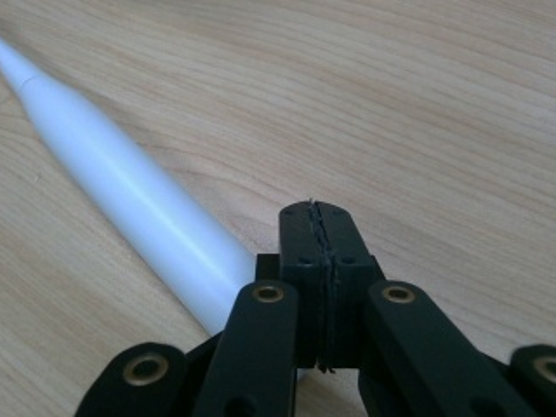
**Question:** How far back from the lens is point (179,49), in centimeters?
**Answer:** approx. 17.6 centimeters

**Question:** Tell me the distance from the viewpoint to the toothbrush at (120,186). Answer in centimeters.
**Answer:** approx. 13.1 centimeters

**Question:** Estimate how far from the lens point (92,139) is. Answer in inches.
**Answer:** approx. 5.5 inches

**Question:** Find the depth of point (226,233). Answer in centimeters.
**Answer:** approx. 11.0 centimeters

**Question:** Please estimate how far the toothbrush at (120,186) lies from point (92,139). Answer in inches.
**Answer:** approx. 1.0 inches

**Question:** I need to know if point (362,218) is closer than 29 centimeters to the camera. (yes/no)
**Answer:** yes

